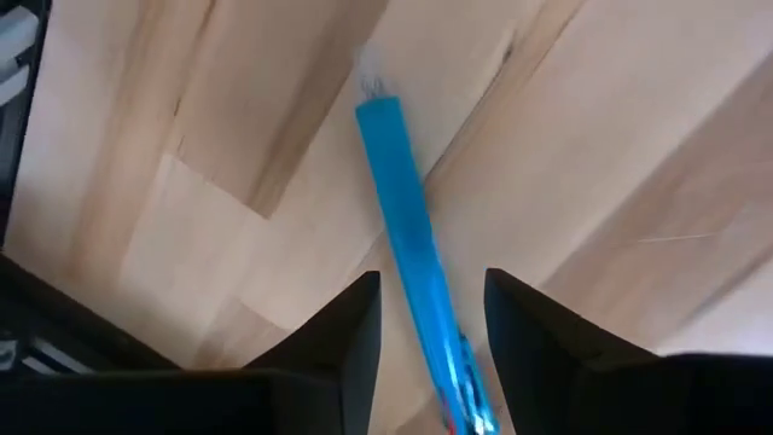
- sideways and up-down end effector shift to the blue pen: Left by 6 mm / up by 5 mm.
